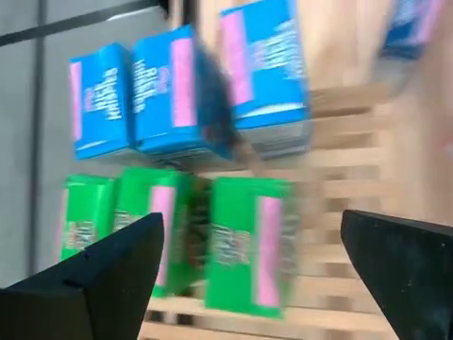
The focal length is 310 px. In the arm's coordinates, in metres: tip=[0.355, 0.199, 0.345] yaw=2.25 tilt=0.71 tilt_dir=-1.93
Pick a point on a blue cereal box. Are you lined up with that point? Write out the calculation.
Blue cereal box: at (260, 28)
Where the gripper would land if lowered straight down: (280, 232)
Error right in the image ≈ -0.002 m
Error up in the image ≈ 0.106 m
Image right, in the arm's axes = (cos(yaw), sin(yaw)) = (cos(2.25), sin(2.25)) = (-0.628, 0.778)
Image up, in the arm's axes = (-sin(yaw), cos(yaw)) = (-0.778, -0.628)
Move = error right × image right + error up × image up = -0.002 × (-0.628, 0.778) + 0.106 × (-0.778, -0.628) = (-0.081, -0.068) m
Goal = tip + move = (0.355, 0.199) + (-0.081, -0.068) = (0.274, 0.131) m
Distance to move = √((-0.081)² + (-0.068)²) = 0.106 m
Lined up (within 0.02 m)? 0.106 ≥ 0.02, so no
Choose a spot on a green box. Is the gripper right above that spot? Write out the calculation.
Green box: at (250, 270)
Where the gripper would land if lowered straight down: (280, 232)
Error right in the image ≈ -0.016 m
Error up in the image ≈ -0.018 m
Image right, in the arm's axes = (cos(yaw), sin(yaw)) = (cos(2.25), sin(2.25)) = (-0.628, 0.778)
Image up, in the arm's axes = (-sin(yaw), cos(yaw)) = (-0.778, -0.628)
Move = error right × image right + error up × image up = -0.016 × (-0.628, 0.778) + (-0.018) × (-0.778, -0.628) = (0.024, -0.001) m
Goal = tip + move = (0.355, 0.199) + (0.024, -0.001) = (0.379, 0.198) m
Distance to move = √(0.024² + (-0.001)²) = 0.024 m
Lined up (within 0.02 m)? 0.024 ≥ 0.02, so no
